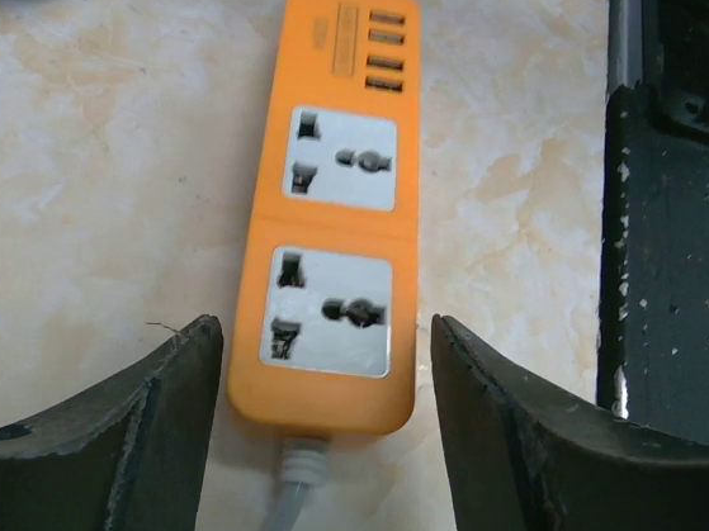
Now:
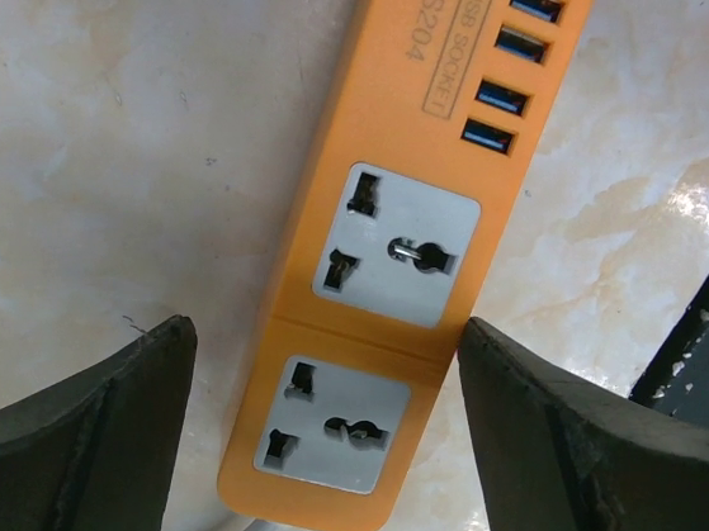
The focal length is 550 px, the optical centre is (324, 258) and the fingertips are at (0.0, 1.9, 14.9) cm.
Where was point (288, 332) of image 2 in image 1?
[270, 228]
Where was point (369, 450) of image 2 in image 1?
[372, 327]
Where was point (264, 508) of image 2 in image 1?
[280, 406]
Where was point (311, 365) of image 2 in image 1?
[297, 254]
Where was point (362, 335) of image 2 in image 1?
[334, 223]
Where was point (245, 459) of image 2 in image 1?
[251, 354]
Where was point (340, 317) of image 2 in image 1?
[311, 211]
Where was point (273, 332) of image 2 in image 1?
[256, 230]
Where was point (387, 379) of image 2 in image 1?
[367, 258]
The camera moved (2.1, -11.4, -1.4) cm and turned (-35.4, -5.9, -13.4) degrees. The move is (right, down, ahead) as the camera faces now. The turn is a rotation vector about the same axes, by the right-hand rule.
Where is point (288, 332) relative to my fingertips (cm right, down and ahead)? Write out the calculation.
Match in image 1: (270, 228)
Lens distortion: small
With the camera's turn undone = (270, 228) rotated by (35.4, 5.9, 13.4) degrees = (380, -184)
Parallax in y = -184 − 332 = -516 px
Pixels from centre = -184 − 258 = -442 px
Depth = (focal length × move down − pixels from centre × move ahead) / parallax = (550 × (-11.4) − (-442) × (-1.4)) / (-516) = (-6270 − 618.8) / (-516) = -6888.8 / (-516) = 13.4 cm
Right of the camera = (x − centre x) × depth / focal length = (288 − 324) × 13.4 / 550 = -0.9 cm
Down from the camera = (y − centre y) × depth / focal length = (332 − 258) × 13.4 / 550 = 1.8 cm
Offset = (right, down, depth) − fingertips = (-0.9, 1.8, 13.4) − (0.0, 1.9, 14.9) = (-0.9, -0.1, -1.5) cm
Between the fingers? maybe
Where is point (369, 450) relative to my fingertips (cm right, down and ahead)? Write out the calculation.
Match in image 1: (372, 327)
Lens distortion: small
With the camera's turn undone = (372, 327) rotated by (35.4, 5.9, 13.4) degrees = (465, -17)
Parallax in y = -17 − 450 = -467 px
Pixels from centre = -17 − 258 = -275 px
Depth = (focal length × move down − pixels from centre × move ahead) / parallax = (550 × (-11.4) − (-275) × (-1.4)) / (-467) = (-6270 − 385) / (-467) = -6655 / (-467) = 14.3 cm
Right of the camera = (x − centre x) × depth / focal length = (369 − 324) × 14.3 / 550 = 1.2 cm
Down from the camera = (y − centre y) × depth / focal length = (450 − 258) × 14.3 / 550 = 5.0 cm
Offset = (right, down, depth) − fingertips = (1.2, 5.0, 14.3) − (0.0, 1.9, 14.9) = (1.2, 3.1, -0.6) cm
Between the fingers? maybe
